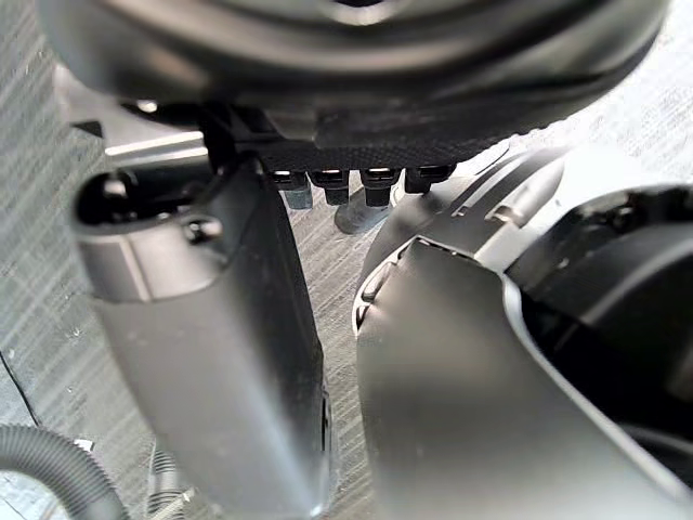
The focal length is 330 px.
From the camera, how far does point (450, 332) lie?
0.083 meters

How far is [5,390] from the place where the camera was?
73.0 centimetres

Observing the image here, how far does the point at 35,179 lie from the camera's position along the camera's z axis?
63.0 cm

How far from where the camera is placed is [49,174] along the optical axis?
2.052 ft

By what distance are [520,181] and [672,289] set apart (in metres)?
0.070

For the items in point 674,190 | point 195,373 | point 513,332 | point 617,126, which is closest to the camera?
point 195,373

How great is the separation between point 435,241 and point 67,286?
0.811 meters

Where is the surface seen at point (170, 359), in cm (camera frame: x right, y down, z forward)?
(-2.5, 1.3, 4.6)

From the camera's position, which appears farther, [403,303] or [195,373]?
[403,303]

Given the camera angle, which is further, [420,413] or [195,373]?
[420,413]

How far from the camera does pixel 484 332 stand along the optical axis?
3.00 inches

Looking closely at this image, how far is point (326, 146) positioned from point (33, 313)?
3.046 ft

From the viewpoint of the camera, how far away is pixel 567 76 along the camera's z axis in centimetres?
4.4

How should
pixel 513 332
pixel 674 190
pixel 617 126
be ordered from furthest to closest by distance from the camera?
pixel 617 126
pixel 674 190
pixel 513 332

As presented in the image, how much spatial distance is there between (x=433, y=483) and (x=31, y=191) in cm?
88.1

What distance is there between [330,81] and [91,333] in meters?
0.861

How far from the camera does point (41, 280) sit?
2.201ft

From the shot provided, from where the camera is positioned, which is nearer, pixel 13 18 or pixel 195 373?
pixel 195 373

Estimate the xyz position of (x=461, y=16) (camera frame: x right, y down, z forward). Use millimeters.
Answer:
(13, -29, 38)

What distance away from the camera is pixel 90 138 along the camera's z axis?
60.6cm

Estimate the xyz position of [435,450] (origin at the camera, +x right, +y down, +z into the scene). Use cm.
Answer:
(1.7, 3.8, 6.6)

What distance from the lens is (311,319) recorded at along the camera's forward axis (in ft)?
0.242

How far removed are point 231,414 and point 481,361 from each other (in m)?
0.050
